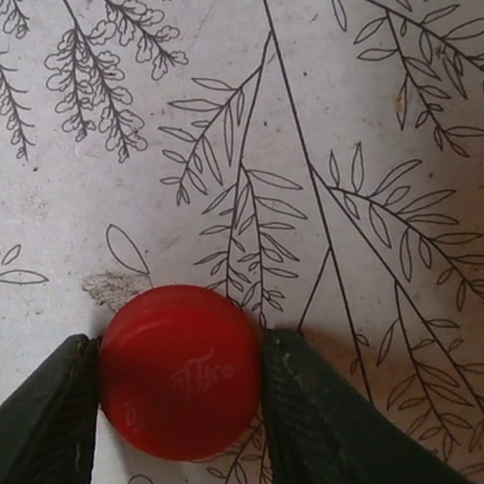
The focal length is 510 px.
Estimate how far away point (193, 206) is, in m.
0.093
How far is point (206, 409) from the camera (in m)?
0.089
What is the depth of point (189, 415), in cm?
8.9
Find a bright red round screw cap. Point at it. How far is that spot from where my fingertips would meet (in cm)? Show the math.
Where the fingertips would meet: pixel (180, 356), depth ~ 9.6 cm
Bright red round screw cap: pixel (181, 348), depth ~ 8.9 cm
Forward = object depth - fingertip depth = 8.9 - 9.6 = -0.7 cm
Right of the fingertips ~ 0.0 cm
Down from the fingertips ~ -0.4 cm
Straight-line distance = sqrt(forward**2 + right**2 + down**2) = sqrt((-0.7)**2 + 0.0**2 + (-0.4)**2) = 0.8 cm
